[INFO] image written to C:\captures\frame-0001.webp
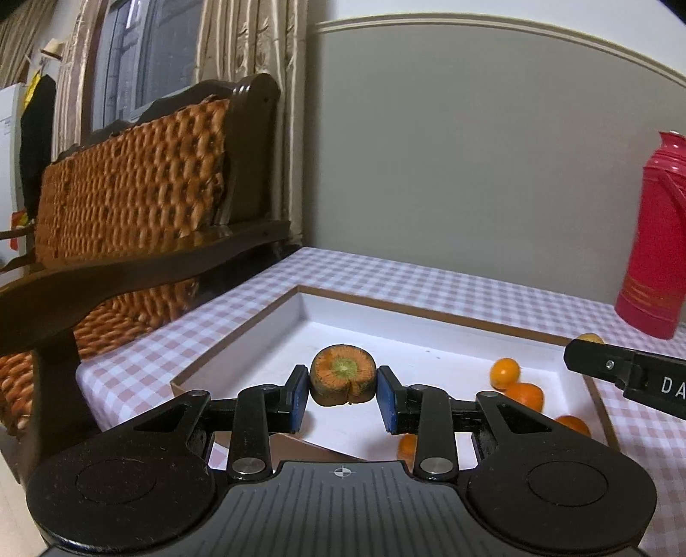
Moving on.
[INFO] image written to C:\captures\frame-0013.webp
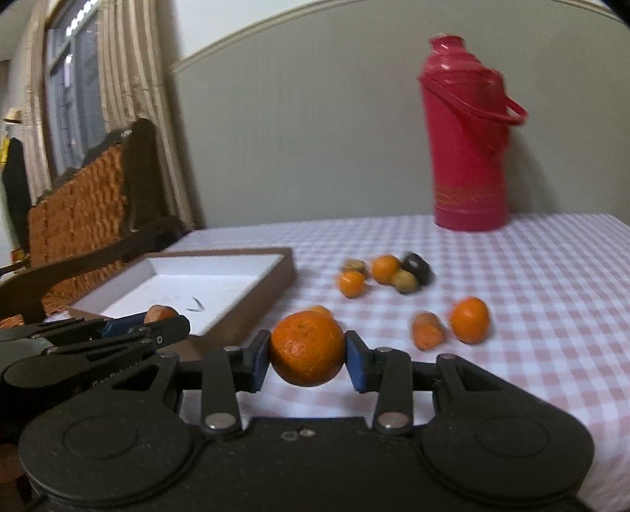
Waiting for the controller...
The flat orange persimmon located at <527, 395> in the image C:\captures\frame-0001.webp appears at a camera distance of 22.1 centimetres.
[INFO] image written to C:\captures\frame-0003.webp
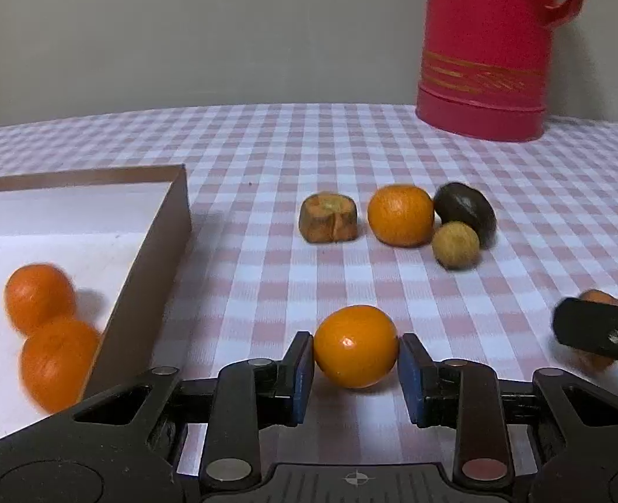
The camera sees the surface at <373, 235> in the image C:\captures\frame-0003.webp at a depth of 26.0 centimetres.
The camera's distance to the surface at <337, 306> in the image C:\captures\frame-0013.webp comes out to 32.4 centimetres.
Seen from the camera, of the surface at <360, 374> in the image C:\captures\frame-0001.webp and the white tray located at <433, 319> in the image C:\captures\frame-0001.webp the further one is the white tray located at <433, 319> in the image C:\captures\frame-0001.webp.
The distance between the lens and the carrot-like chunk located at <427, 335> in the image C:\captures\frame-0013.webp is 21.8 centimetres.
